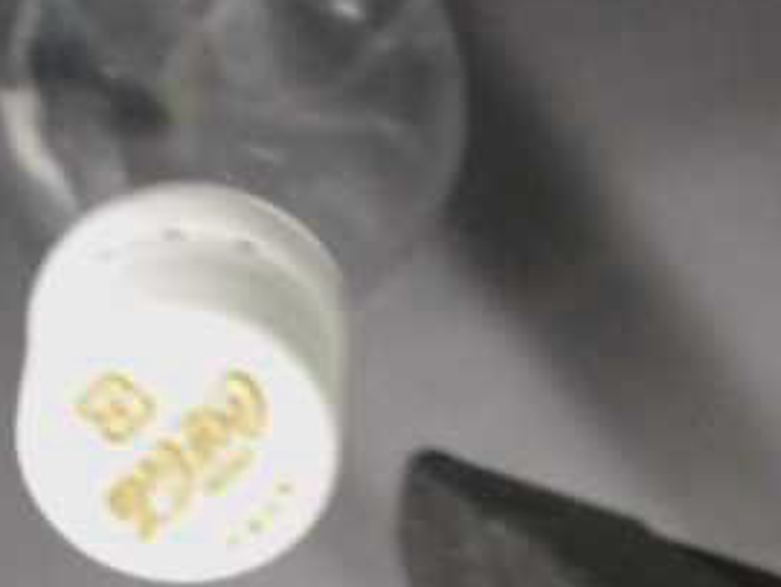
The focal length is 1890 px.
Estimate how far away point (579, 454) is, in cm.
40.5
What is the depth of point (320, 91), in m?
0.23
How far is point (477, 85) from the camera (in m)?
0.36
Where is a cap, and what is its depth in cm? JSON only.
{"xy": [187, 309], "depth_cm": 17.3}
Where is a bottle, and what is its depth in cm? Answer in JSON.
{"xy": [222, 71], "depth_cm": 22.5}
